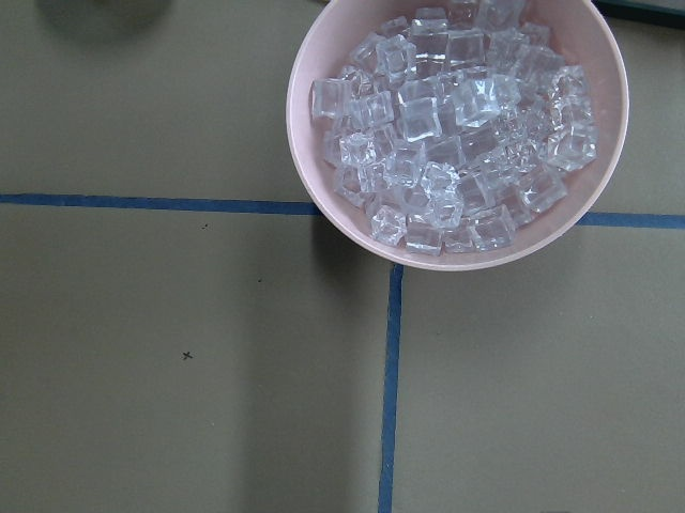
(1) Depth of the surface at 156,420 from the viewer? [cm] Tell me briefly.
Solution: 40.7cm.
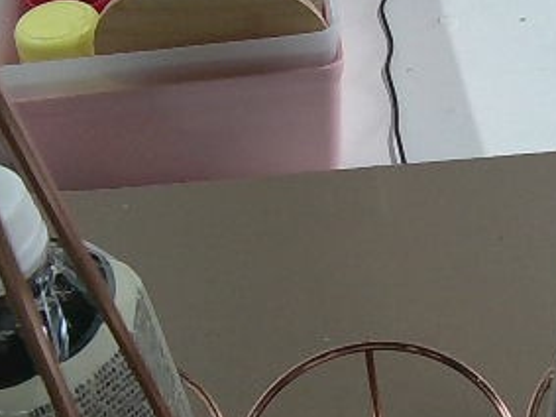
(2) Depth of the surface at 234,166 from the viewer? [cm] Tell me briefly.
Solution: 64.9cm.
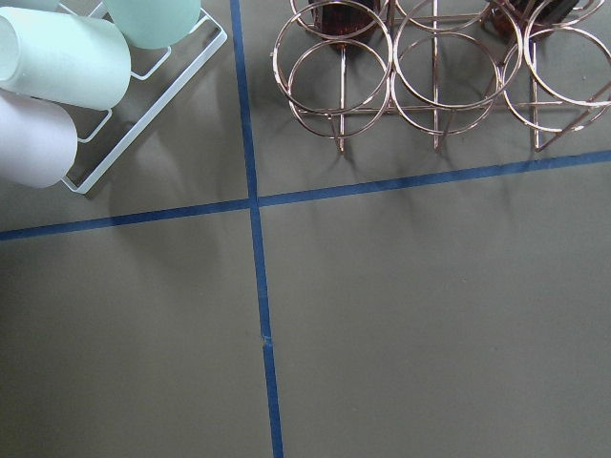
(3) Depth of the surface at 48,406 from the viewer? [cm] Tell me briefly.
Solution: 45.6cm.
